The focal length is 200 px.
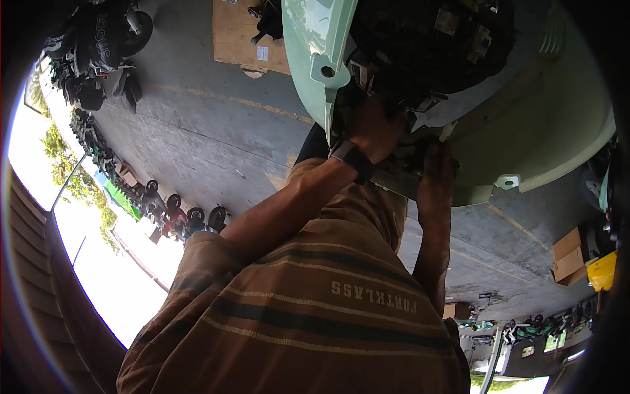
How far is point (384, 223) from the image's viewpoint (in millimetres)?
435

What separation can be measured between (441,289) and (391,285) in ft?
0.512

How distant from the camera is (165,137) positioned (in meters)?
2.438

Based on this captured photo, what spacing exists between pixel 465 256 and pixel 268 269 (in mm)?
2500

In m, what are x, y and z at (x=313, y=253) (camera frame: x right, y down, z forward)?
(-0.002, 0.066, 0.224)

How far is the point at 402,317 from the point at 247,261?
0.192m

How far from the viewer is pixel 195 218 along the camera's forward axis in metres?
4.491

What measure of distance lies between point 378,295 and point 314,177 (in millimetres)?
154

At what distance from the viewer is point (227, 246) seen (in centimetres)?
23.3

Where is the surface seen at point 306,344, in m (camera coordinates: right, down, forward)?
(-0.007, 0.120, 0.131)

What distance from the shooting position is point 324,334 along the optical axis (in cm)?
14.3

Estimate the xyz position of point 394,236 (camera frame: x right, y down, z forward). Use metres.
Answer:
(0.180, 0.095, 0.435)

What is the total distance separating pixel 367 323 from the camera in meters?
0.162

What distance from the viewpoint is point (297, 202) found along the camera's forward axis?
24.8 cm

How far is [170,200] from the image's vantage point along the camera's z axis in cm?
455.6

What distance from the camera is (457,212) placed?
1.423m

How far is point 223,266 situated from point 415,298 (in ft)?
0.777
